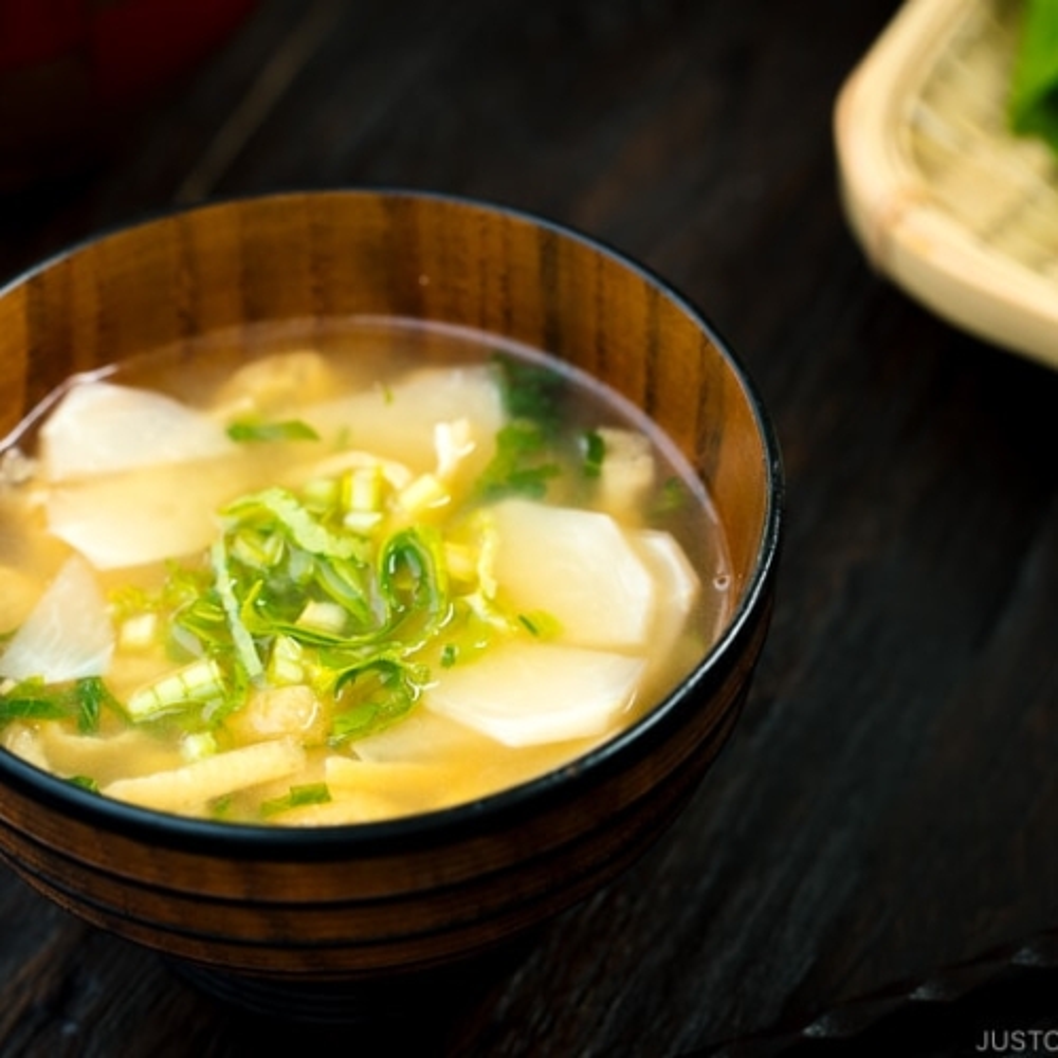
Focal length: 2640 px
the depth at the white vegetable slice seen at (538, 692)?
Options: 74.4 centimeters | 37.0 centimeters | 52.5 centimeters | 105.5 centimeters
37.0 centimeters
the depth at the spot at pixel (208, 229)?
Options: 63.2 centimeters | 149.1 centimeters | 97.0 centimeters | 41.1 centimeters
41.1 centimeters
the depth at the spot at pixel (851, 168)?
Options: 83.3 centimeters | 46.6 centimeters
46.6 centimeters
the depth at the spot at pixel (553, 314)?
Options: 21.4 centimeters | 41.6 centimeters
41.6 centimeters
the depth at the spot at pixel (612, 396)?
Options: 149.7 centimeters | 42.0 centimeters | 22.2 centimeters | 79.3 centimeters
42.0 centimeters
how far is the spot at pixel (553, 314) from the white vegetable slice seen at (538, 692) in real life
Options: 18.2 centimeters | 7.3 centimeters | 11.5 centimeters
7.3 centimeters
